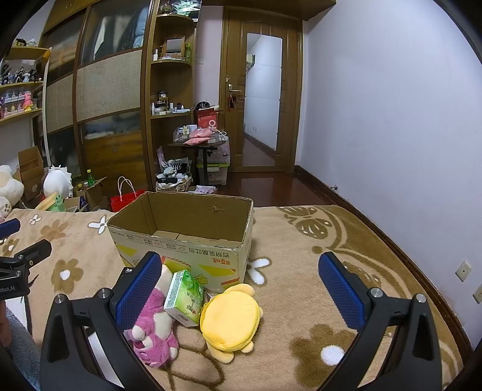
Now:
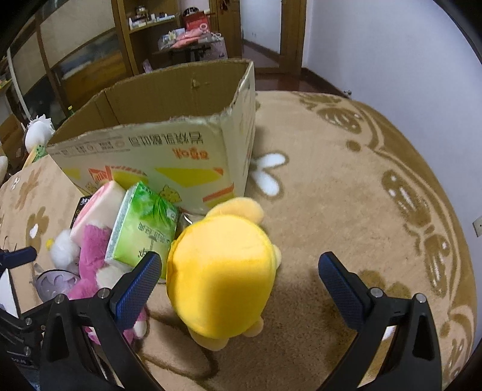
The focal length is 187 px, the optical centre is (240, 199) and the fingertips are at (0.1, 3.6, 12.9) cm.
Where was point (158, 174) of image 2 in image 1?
[198, 267]
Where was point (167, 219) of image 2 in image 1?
[199, 292]
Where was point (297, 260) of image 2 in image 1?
[274, 318]
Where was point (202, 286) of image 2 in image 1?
[222, 322]
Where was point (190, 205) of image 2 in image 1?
[212, 286]
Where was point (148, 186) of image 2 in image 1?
[190, 273]
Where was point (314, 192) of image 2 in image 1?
[285, 282]
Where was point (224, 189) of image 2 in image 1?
[234, 279]
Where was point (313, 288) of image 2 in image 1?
[283, 333]
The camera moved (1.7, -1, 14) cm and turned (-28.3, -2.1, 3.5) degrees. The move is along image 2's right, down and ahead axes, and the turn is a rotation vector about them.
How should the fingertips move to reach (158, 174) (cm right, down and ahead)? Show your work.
Same point in image 1: (198, 267)
Lens distortion: too large to triangulate
Depth by eye ≈ 13.9 cm
Right of the camera ≈ -6.7 cm
Down from the camera ≈ -2.0 cm
Offset = (right, down, depth) − fingertips = (-6.7, -2.0, 13.9) − (0.1, 3.6, 12.9) = (-6.8, -5.6, 1.0) cm
Between the fingers? no
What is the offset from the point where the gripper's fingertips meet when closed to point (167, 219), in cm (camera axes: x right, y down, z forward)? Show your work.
Same point in image 1: (199, 292)
Lens distortion: noticeable, but triangulation still works here
With the camera's turn undone = (199, 292) rotated by (28.3, 2.1, -3.5) degrees = (213, 195)
Parallax in x = 213 − 167 = 46 px
Pixels from centre = 213 − 240 = -27 px
Depth = (focal length × move right − pixels from centre × move ahead) ÷ parallax = (187 × 1.7 − (-27) × 14) ÷ 46 = (317.9 − (-378)) ÷ 46 = 695.9 ÷ 46 = 15.1 cm
Right of the camera ≈ -6.3 cm
Down from the camera ≈ 1.7 cm
Offset = (right, down, depth) − fingertips = (-6.3, 1.7, 15.1) − (0.1, 3.6, 12.9) = (-6.4, -1.9, 2.2) cm
Between the fingers? no
